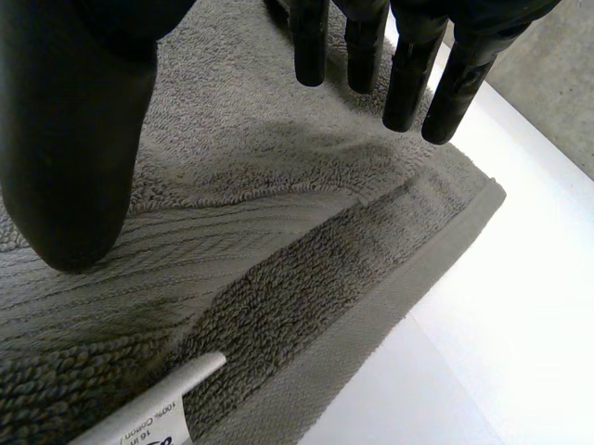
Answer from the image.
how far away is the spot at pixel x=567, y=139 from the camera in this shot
55.2 centimetres

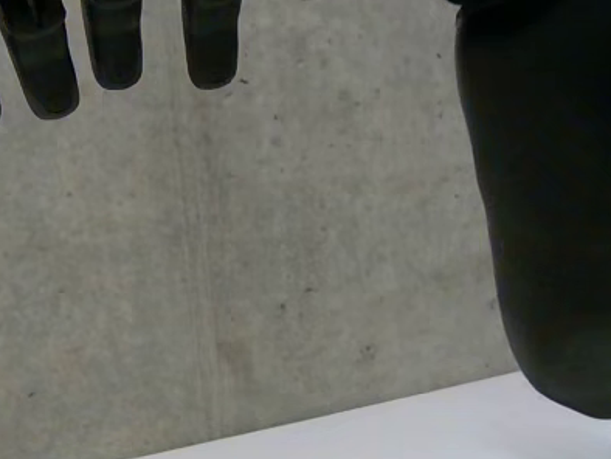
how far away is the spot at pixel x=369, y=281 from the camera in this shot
79.8 centimetres

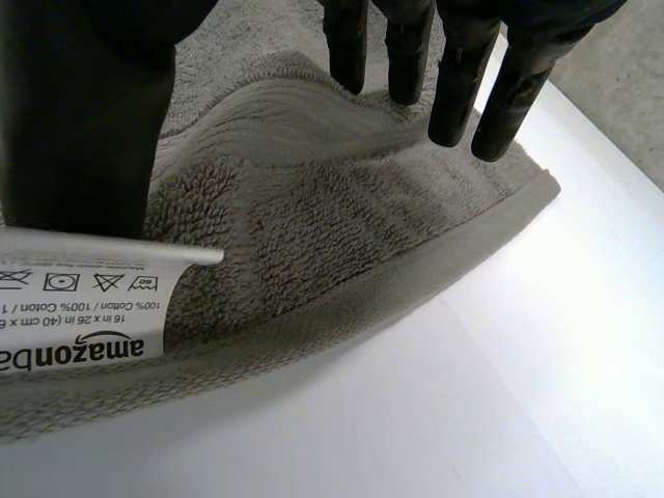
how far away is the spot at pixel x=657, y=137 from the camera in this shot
52.7 centimetres

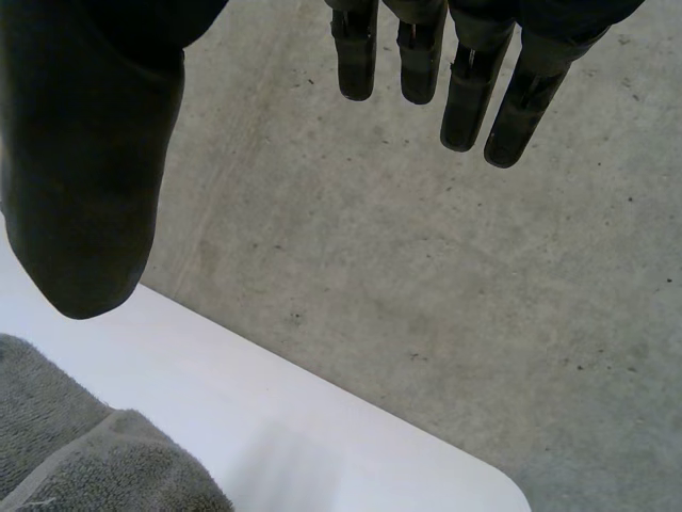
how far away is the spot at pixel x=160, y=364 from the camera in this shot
55.2 centimetres

